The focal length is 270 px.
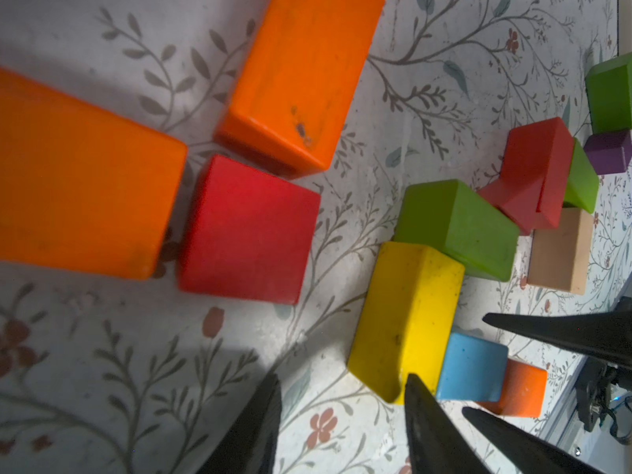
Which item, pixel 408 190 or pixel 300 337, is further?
pixel 408 190

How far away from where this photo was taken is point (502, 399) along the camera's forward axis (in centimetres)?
13.9

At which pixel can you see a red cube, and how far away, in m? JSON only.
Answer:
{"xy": [249, 230], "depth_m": 0.067}

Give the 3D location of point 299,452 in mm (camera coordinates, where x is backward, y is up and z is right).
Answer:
(-111, -83, -6)

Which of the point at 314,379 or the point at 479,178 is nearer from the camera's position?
the point at 314,379

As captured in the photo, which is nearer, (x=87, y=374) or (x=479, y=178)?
(x=87, y=374)

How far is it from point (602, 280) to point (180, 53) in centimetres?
46.7

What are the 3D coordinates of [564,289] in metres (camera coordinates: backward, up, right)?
(-0.180, -0.036, 0.184)

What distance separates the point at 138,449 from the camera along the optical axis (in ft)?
0.278

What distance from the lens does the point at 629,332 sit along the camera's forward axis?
0.325ft

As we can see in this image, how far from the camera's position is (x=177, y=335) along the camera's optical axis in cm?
8.8

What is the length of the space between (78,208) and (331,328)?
90mm

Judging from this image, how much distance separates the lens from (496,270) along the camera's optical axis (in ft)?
0.401

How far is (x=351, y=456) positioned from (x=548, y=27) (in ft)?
1.029

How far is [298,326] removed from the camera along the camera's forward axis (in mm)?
107

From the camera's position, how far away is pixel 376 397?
0.129m

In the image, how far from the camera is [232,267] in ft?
0.217

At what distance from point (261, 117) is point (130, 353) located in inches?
2.87
